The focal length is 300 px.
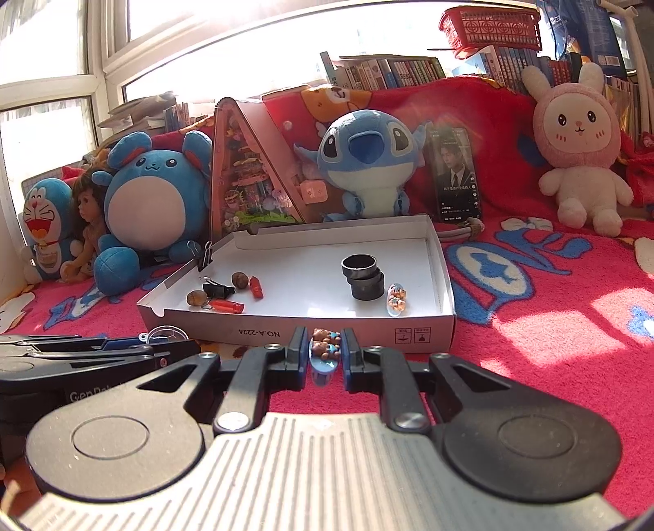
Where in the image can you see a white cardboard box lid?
(327, 327)

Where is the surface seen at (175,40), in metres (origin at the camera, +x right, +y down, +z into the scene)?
(-0.432, -0.642, 0.634)

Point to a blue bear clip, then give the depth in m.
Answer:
(395, 300), 0.265 m

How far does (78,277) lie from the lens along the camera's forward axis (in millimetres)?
487

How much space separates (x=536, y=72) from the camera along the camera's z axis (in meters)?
0.375

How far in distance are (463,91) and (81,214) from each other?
2.448ft

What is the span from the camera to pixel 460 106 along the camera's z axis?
0.436 m

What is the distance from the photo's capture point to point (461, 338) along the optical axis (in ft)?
0.724

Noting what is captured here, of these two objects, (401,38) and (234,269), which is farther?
(401,38)

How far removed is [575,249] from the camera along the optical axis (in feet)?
0.961

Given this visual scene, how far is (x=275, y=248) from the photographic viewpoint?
1.511 ft

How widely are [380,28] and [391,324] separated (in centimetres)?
70.5

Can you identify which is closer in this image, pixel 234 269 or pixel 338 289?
pixel 338 289

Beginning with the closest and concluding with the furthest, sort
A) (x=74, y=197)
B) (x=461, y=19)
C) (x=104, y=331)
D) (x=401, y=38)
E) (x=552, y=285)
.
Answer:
(x=552, y=285) < (x=104, y=331) < (x=461, y=19) < (x=74, y=197) < (x=401, y=38)

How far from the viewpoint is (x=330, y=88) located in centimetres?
47.9

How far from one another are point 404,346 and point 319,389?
7.0 centimetres

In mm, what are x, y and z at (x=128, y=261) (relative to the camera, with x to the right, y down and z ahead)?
(-296, 1, 396)

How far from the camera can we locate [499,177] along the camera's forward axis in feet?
1.455

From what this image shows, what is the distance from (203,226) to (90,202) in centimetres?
25.5
